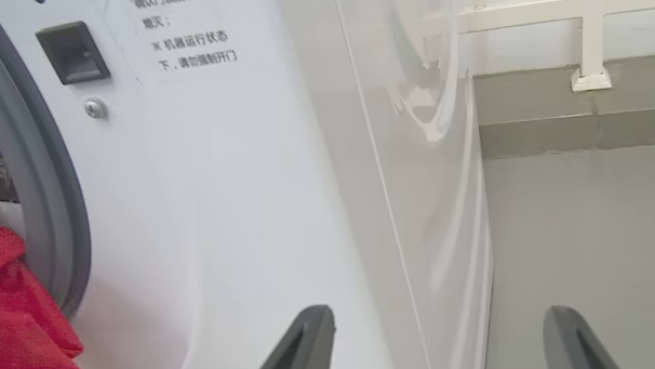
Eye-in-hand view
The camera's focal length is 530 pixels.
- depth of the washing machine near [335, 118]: 21 cm
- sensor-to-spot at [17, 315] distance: 29 cm
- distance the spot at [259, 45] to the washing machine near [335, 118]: 4 cm
